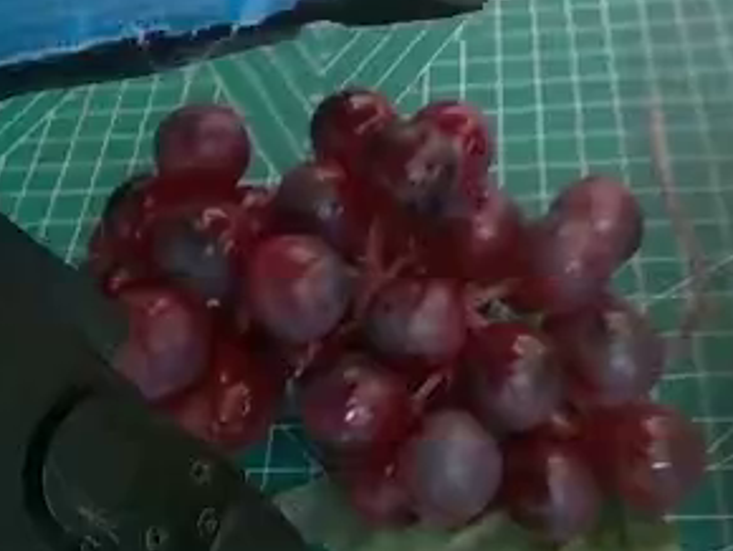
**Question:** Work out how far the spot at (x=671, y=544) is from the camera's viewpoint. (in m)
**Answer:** 0.168 m.

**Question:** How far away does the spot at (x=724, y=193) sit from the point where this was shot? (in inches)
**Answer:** 9.0 in.

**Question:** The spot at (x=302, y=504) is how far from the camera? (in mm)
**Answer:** 187 mm.

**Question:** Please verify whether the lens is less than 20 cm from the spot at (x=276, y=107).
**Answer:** No.

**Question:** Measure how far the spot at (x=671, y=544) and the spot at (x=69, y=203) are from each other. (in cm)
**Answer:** 17.1 cm.

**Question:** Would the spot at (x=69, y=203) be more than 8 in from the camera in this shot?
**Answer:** Yes.

